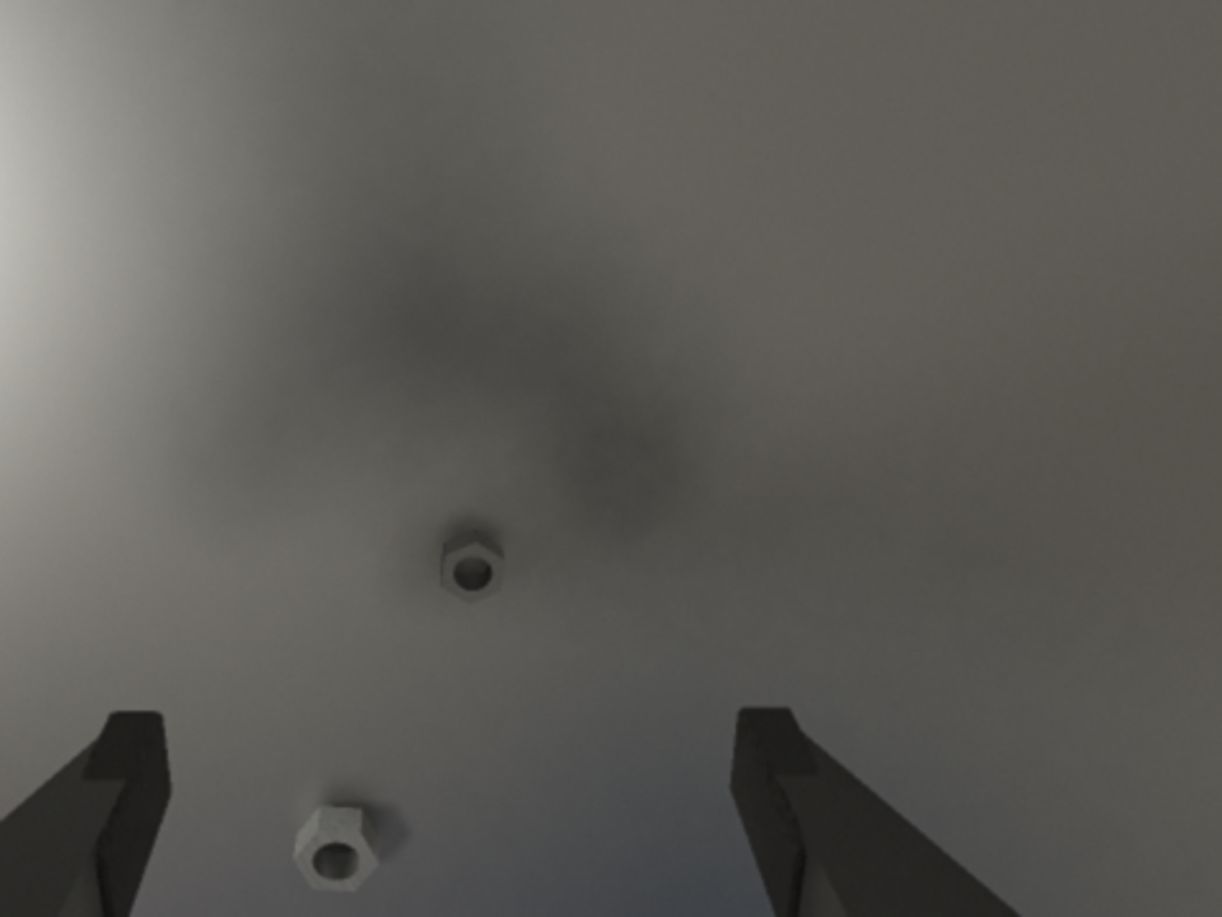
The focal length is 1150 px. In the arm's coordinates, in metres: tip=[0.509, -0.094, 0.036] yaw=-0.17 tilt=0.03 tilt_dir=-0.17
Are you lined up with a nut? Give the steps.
Nut: pixel (337, 864)
Where the gripper would land: (442, 589)
Gap right in the picture ~ -0.018 m
Gap up in the picture ~ -0.054 m
Picture right, in the arm's axes = (cos(yaw), sin(yaw)) = (cos(-0.17), sin(-0.17)) = (0.986, -0.169)
Picture up, in the arm's axes = (-sin(yaw), cos(yaw)) = (0.169, 0.986)
Move = gap right * picture right + gap up * picture up = -0.018 * (0.986, -0.169) + (-0.054) * (0.169, 0.986) = (-0.027, -0.050) m
New position = tip + move = (0.509, -0.094) + (-0.027, -0.050) = (0.482, -0.144) m
Distance to move = sqrt((-0.027)**2 + (-0.050)**2) = 0.057 m
Lined up (within 0.02 m)? 0.057 >= 0.02, so no
